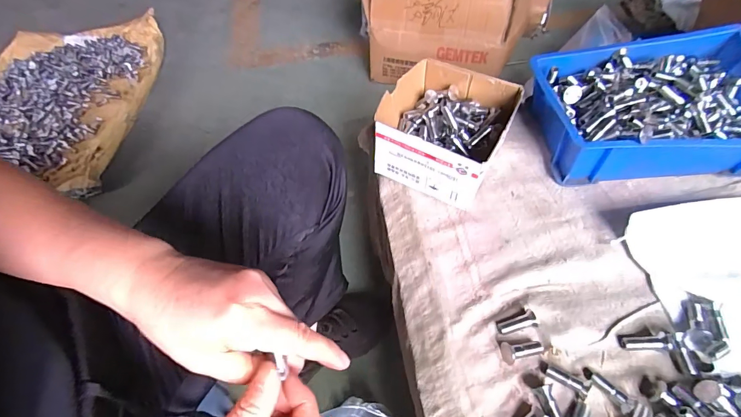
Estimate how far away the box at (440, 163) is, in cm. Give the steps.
Endpoints: (465, 68), (414, 189)
True size ≈ 16.3 cm
Apparent size = √((465 − 414)² + (189 − 68)²) = 131 px
Focal length ≈ 380 px
Distance from the camera = focal length × true size / apparent size = 380 × 16.3 / 131 = 47.3 cm
